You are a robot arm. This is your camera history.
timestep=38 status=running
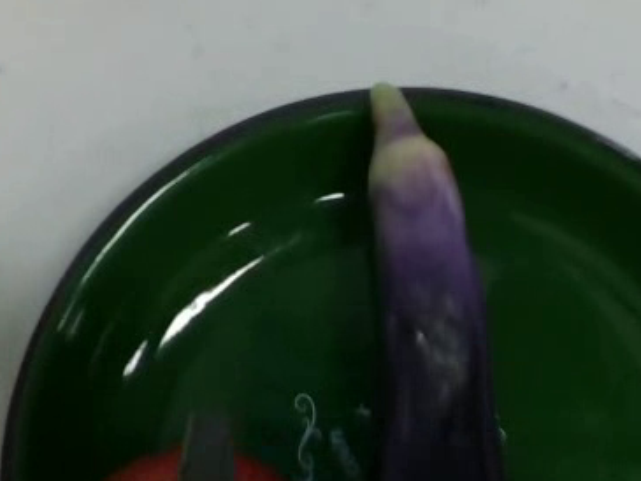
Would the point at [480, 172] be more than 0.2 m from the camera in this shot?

yep

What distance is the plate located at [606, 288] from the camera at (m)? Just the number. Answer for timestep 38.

0.304

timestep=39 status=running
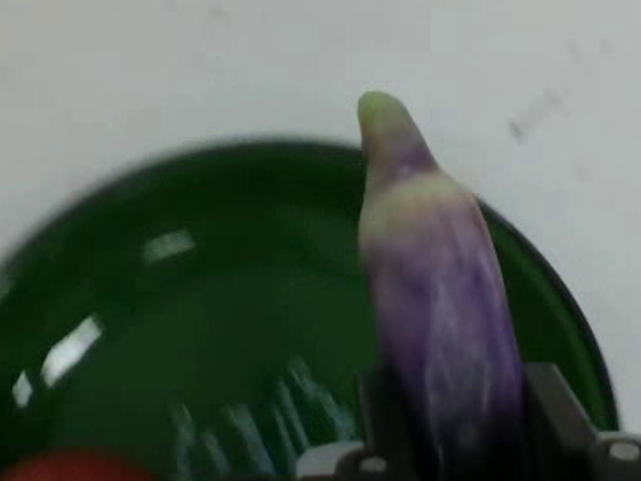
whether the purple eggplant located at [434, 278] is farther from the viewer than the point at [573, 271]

nope

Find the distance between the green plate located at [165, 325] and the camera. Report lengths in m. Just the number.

0.356

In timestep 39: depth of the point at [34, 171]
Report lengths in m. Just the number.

0.384

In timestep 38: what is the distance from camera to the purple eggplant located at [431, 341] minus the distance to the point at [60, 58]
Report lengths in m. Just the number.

-0.072

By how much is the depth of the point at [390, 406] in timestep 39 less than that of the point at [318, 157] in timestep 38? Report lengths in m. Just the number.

0.134

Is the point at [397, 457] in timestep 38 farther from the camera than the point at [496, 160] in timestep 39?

nope

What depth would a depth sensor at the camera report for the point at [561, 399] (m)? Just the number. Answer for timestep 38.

0.299

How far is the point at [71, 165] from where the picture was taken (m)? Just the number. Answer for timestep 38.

0.329

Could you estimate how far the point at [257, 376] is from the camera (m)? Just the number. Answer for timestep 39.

0.346

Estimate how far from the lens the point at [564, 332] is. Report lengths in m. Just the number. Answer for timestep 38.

0.304

